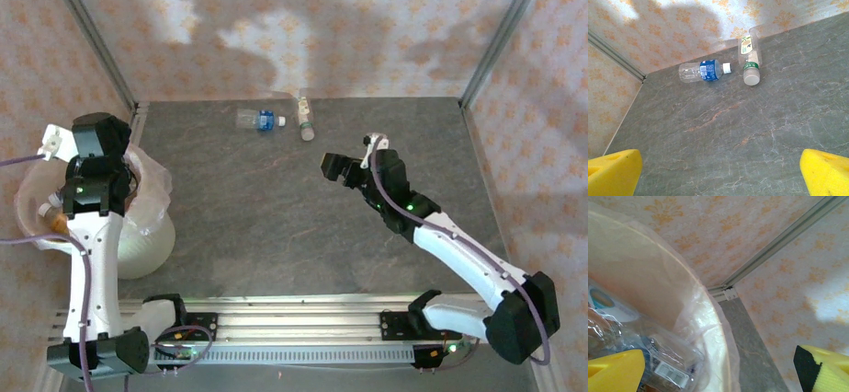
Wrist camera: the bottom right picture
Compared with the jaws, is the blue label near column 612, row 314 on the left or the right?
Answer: left
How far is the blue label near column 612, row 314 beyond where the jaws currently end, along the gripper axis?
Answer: about 7.0 cm
